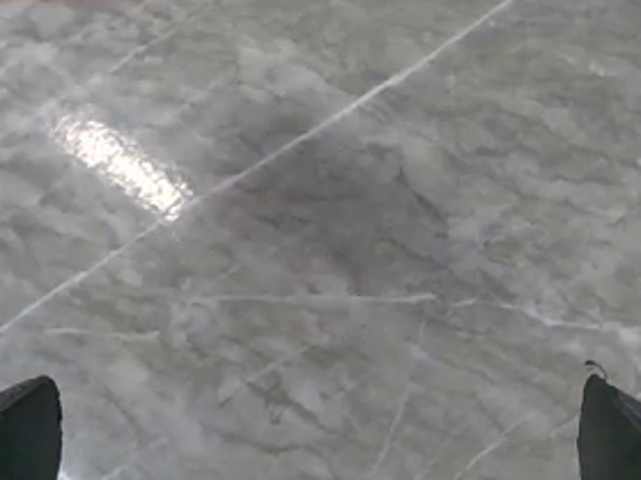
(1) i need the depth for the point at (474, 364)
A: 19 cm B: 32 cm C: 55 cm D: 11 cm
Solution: B
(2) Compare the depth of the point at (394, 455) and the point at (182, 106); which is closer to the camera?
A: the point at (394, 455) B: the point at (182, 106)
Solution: A
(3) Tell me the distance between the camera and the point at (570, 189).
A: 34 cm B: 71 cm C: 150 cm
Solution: A
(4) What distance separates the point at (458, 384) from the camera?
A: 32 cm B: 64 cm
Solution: A
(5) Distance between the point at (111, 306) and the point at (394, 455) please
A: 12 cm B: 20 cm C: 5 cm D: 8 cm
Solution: A
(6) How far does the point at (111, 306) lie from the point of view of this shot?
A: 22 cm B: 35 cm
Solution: B
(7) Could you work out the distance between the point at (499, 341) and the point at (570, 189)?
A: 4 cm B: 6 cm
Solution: B
